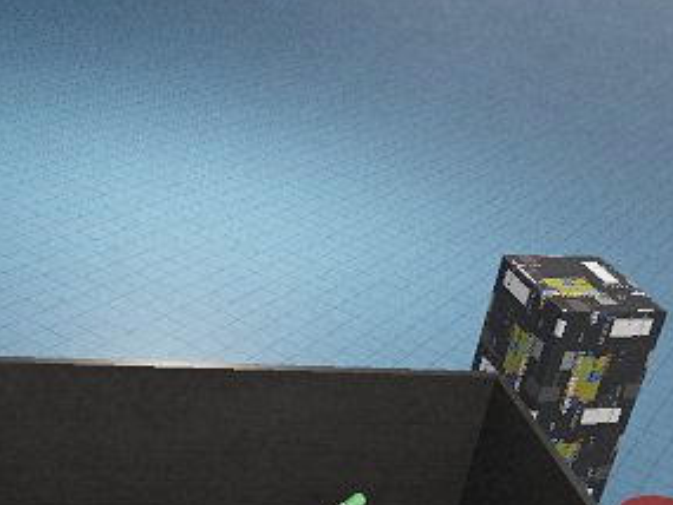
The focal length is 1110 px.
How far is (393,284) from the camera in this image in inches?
44.49

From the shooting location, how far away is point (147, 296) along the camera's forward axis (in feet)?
3.30

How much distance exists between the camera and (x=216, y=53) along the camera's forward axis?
5.958ft

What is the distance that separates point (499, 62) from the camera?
2168 mm

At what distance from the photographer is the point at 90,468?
23.04 inches

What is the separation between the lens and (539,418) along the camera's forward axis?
2.120ft

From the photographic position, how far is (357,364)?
0.96 m

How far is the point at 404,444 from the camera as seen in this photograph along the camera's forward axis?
0.63m
